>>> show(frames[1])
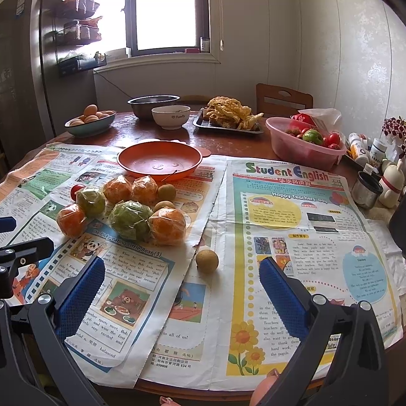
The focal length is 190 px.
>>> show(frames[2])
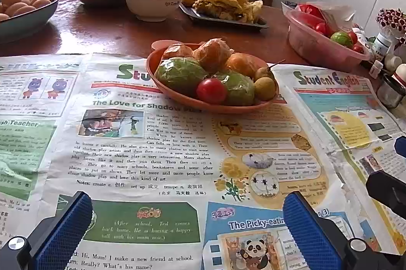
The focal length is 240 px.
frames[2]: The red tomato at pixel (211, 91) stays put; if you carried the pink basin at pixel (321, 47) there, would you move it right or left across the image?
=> Left.
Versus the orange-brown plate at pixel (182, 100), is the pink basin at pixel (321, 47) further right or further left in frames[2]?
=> Right.
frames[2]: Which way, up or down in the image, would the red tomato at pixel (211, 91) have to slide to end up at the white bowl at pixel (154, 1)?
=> Up.
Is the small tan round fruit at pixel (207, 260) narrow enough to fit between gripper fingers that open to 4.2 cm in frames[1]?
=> Yes.
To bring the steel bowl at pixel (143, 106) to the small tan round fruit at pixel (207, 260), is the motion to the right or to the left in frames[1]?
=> Right.
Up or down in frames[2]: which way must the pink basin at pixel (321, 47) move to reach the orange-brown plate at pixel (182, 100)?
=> Down.
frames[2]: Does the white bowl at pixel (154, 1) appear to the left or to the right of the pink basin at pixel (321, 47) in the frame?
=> Left.
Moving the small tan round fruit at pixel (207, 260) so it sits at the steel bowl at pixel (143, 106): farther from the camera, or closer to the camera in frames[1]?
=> Farther.
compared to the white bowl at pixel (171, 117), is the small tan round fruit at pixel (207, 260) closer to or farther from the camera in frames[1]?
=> Closer.
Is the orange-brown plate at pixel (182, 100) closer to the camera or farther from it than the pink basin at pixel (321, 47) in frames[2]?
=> Closer.
